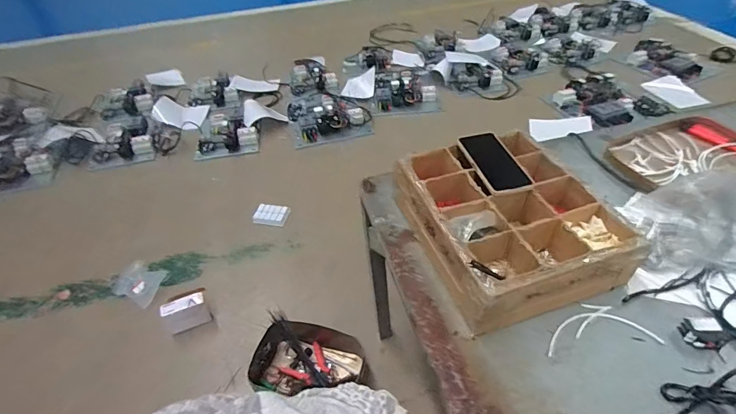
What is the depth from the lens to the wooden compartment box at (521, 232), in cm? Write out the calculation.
Opposite edges: (453, 302), (643, 236)
Actual size across the line of sight ≈ 35.4 cm
Apparent size = √((643 - 453)² + (302 - 236)²) = 201 px
Focal length ≈ 400 px
Depth = focal length × actual size / apparent size = 400 × 35.4 / 201 = 70.4 cm
